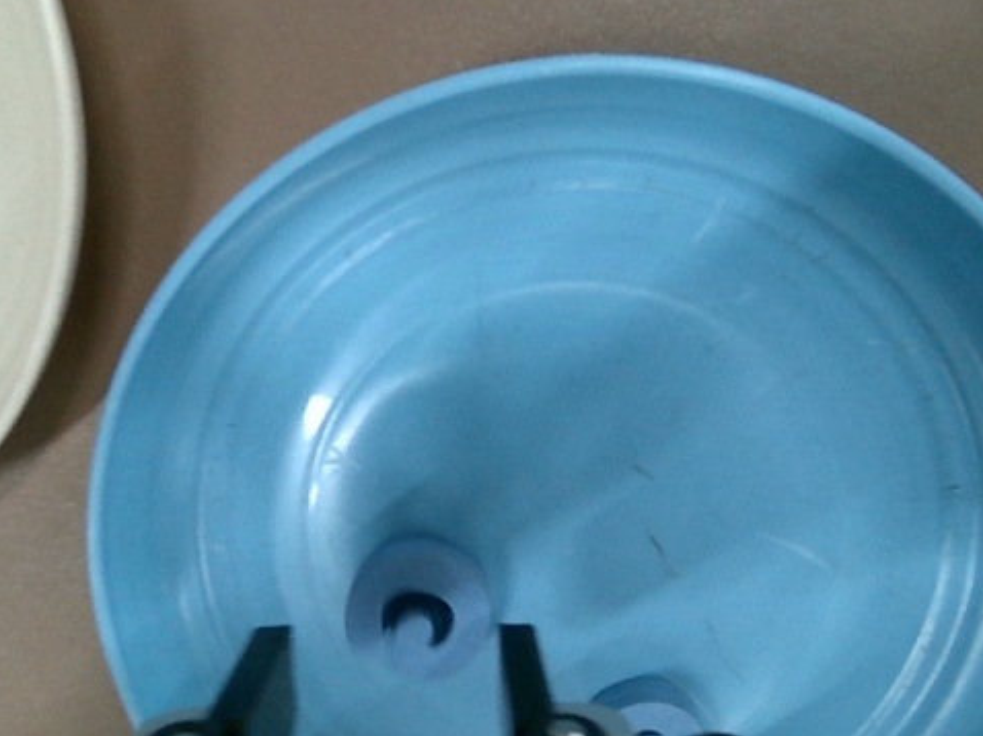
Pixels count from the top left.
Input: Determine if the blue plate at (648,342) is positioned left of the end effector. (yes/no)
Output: no
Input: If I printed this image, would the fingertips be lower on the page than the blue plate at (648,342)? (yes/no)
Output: yes
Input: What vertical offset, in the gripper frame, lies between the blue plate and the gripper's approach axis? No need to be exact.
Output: 7 centimetres up
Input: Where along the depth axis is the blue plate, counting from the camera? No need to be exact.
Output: 16 centimetres
